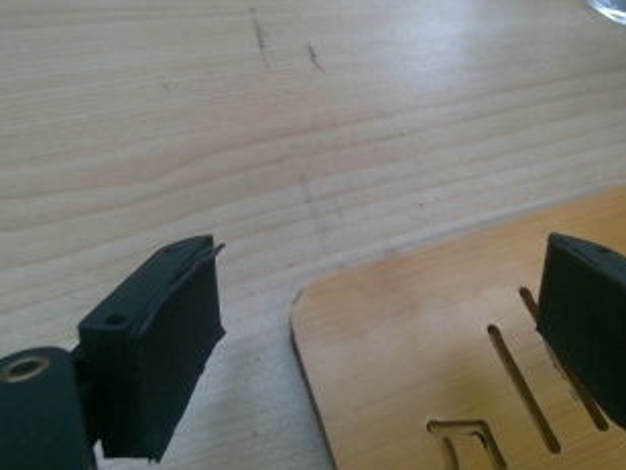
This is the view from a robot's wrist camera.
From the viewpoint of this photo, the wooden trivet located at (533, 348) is 12.4 cm away.
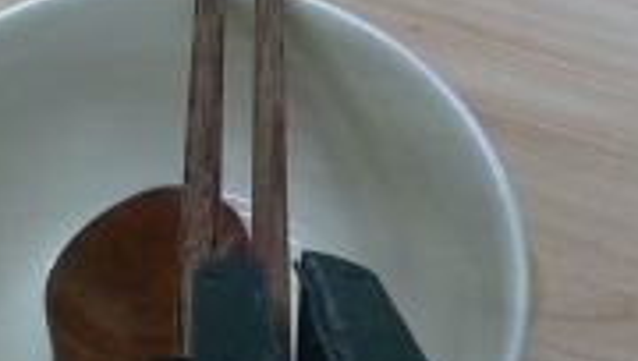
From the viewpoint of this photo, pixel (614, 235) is 21.8 cm away.
